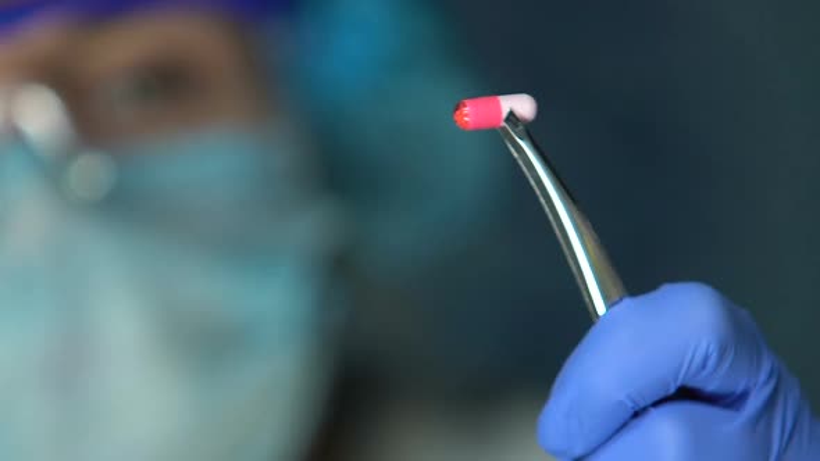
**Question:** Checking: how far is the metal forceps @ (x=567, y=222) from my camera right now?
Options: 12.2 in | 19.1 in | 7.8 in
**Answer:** 12.2 in

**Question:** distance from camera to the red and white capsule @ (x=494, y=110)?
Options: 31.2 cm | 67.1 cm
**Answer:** 31.2 cm

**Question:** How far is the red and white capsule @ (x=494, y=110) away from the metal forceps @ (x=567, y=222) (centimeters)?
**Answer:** 3.0 cm

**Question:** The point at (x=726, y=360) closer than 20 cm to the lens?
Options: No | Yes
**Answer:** No

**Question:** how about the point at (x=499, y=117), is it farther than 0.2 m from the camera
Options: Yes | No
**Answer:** Yes

